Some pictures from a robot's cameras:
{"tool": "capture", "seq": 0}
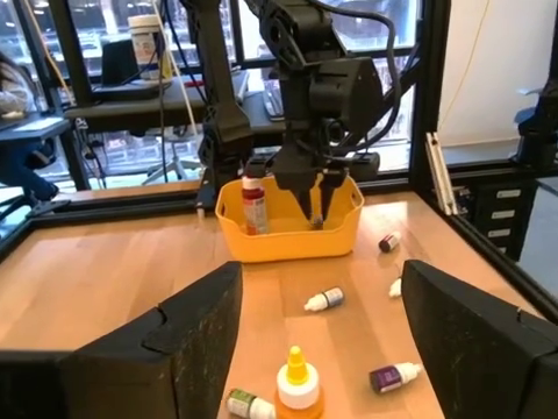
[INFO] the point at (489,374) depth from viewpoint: 6.7 cm
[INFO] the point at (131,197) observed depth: 75.0 cm
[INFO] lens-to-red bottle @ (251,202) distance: 52.6 cm
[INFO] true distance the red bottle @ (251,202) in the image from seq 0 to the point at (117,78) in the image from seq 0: 239.0 cm
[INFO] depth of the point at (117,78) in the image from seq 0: 250.2 cm
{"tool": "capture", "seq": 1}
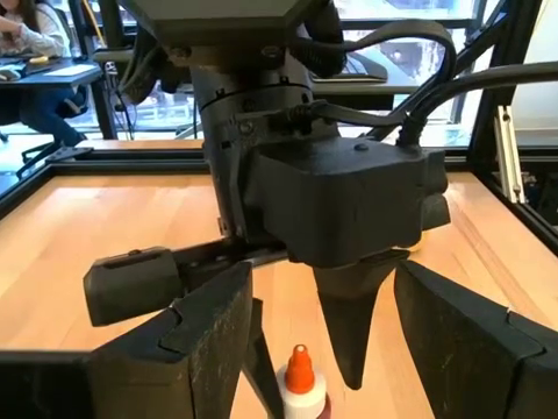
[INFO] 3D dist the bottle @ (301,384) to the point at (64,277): 33.7 cm
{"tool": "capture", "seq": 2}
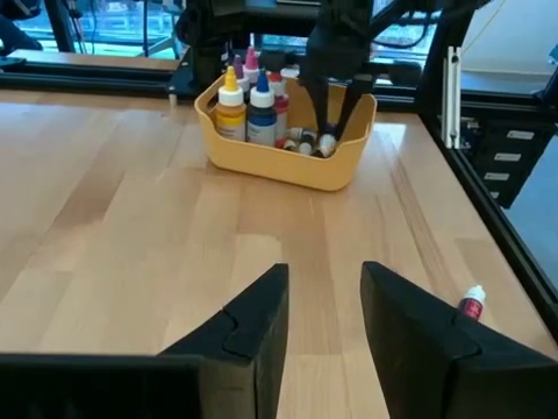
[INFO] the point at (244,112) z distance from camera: 43.7 cm
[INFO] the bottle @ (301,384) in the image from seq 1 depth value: 18.4 cm
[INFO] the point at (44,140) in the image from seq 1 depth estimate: 309.8 cm
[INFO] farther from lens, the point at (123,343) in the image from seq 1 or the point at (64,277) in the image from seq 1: the point at (64,277) in the image from seq 1
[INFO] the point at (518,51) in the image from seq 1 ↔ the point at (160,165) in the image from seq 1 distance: 57.5 cm
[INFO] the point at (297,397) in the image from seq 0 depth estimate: 23.4 cm
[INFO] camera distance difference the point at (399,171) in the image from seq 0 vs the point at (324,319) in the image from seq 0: 31.4 cm
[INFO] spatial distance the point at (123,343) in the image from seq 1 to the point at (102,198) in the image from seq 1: 56.7 cm
